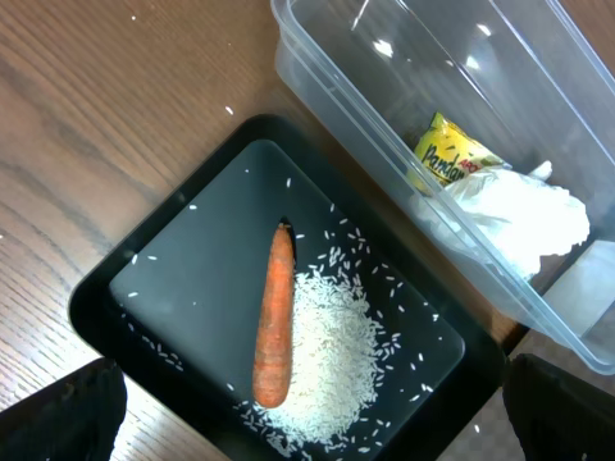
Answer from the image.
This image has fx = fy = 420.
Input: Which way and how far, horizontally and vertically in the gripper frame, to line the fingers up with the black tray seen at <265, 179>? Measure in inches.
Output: left: 1.3in, down: 1.1in
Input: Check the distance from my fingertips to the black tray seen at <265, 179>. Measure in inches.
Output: 8.8in
